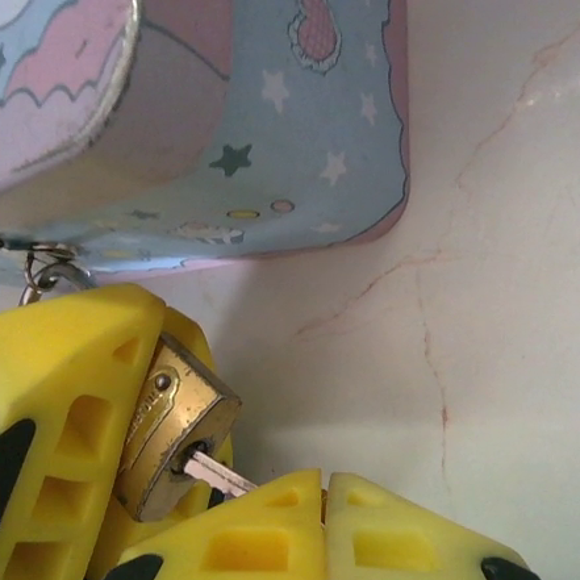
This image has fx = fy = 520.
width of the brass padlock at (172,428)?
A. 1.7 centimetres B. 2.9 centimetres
A. 1.7 centimetres
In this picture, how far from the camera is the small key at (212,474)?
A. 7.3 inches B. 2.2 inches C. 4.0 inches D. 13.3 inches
C. 4.0 inches
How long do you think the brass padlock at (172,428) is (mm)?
32 millimetres
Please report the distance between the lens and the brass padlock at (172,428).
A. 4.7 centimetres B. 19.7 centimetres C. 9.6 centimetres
C. 9.6 centimetres
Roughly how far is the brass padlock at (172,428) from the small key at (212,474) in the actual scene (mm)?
13 millimetres
